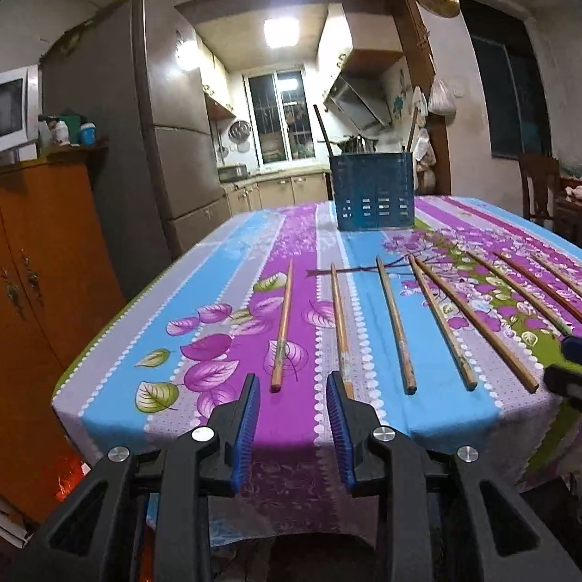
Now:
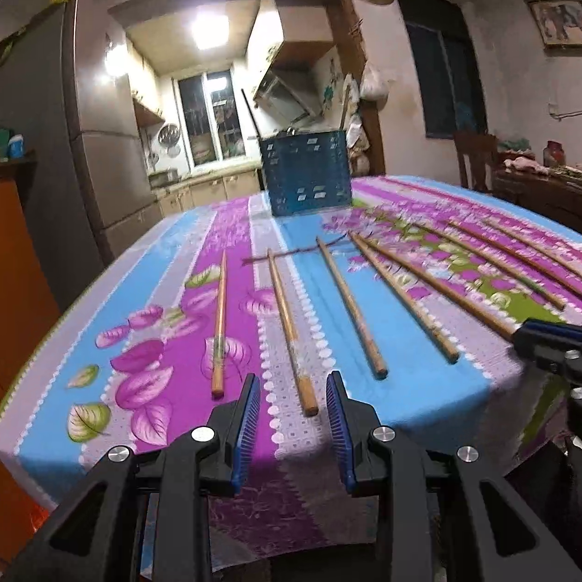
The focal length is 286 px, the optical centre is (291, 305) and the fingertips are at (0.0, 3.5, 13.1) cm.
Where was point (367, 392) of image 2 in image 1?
[397, 405]
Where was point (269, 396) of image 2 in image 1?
[317, 395]
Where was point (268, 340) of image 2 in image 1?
[323, 349]
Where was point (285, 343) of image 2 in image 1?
[337, 353]
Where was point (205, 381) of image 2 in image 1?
[266, 376]
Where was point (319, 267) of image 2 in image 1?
[375, 287]
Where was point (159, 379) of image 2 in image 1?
[225, 369]
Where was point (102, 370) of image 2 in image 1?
[172, 354]
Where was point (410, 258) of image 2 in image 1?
[456, 289]
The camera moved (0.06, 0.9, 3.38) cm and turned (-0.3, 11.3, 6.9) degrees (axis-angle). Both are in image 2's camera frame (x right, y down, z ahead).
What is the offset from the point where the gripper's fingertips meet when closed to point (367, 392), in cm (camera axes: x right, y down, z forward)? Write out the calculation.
In image 1: (397, 405)
Lens distortion: too large to triangulate
Depth ≈ 13.8 cm
Right of the camera ≈ 3.9 cm
Down from the camera ≈ 4.5 cm
From the fingertips = (right, down, depth) − fingertips = (3.9, 4.5, 13.8) − (0.0, 3.5, 13.1) = (3.9, 1.0, 0.7) cm
Is that point where the fingertips would close? maybe
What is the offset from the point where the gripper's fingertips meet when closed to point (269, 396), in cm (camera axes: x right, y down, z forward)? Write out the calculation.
In image 1: (317, 395)
Lens distortion: small
Without the rotation = (317, 395) rotated by (0.3, -11.3, -6.9) degrees = (271, 393)
Parallax in y = 393 − 396 = -3 px, too small to triangulate
Depth ≈ 14.7 cm
Right of the camera ≈ -1.2 cm
Down from the camera ≈ 4.9 cm
From the fingertips = (right, down, depth) − fingertips = (-1.2, 4.9, 14.7) − (0.0, 3.5, 13.1) = (-1.2, 1.4, 1.6) cm
Is that point where the fingertips would close? maybe
